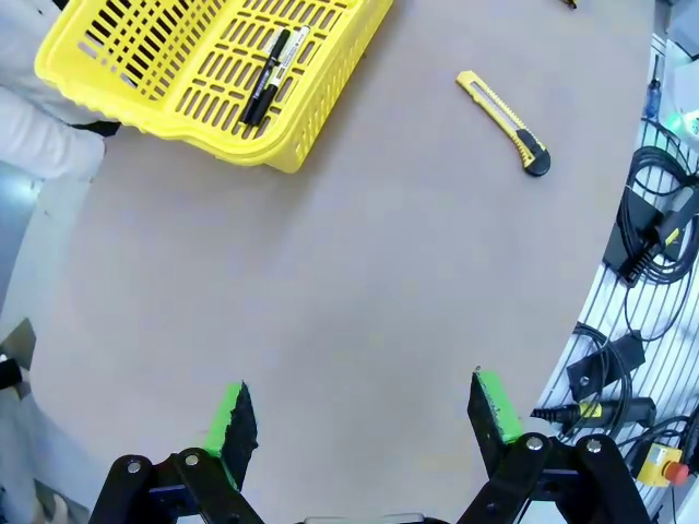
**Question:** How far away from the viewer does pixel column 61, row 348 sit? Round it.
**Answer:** around 42 centimetres

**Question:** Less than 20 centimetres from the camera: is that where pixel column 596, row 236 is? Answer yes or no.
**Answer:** no

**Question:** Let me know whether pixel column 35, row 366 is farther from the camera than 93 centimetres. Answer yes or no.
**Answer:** no

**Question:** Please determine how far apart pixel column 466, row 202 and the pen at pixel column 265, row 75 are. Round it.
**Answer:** around 26 centimetres

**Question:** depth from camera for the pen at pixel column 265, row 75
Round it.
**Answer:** around 40 centimetres

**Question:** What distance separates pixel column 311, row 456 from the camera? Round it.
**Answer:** around 40 centimetres

